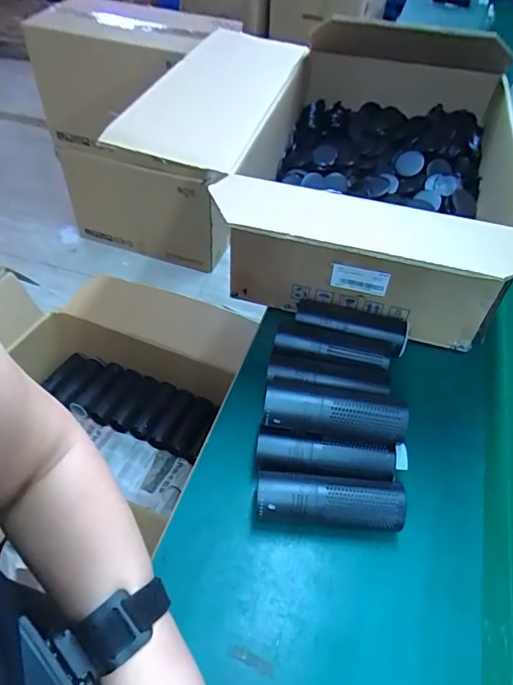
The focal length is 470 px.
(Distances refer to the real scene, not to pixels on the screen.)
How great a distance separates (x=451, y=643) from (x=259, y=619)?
193mm

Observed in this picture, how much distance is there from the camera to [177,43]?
1.618m

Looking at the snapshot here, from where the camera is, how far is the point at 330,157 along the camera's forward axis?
3.240 feet

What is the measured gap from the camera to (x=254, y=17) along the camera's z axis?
6.781 feet

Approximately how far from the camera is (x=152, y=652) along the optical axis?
0.905ft

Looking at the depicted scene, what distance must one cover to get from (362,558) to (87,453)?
1.140 feet

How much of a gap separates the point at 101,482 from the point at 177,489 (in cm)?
84.3

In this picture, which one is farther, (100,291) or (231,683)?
(100,291)

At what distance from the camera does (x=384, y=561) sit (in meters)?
0.513

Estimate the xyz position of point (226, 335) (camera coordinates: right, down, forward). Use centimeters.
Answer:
(-7.5, -1.7, 120.0)

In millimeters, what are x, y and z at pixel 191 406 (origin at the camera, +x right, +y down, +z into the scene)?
(-172, 169, 1242)

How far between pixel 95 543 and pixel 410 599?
35.6 centimetres

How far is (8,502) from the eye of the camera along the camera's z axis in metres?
0.302

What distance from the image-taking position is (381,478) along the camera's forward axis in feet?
1.770

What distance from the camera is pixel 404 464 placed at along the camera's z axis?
54.7 cm

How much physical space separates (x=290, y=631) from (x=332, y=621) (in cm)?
4.5

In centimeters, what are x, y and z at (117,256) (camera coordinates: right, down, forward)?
(-60.2, -36.9, 207.7)

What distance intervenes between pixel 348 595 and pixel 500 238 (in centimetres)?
46.0

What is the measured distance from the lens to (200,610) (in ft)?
1.547

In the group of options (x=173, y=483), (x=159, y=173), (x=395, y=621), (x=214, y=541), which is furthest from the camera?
(x=159, y=173)

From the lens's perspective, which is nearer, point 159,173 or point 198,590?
point 198,590

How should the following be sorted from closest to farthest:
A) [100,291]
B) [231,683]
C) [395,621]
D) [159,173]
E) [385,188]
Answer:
[231,683]
[395,621]
[385,188]
[100,291]
[159,173]

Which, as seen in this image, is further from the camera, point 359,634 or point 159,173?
point 159,173
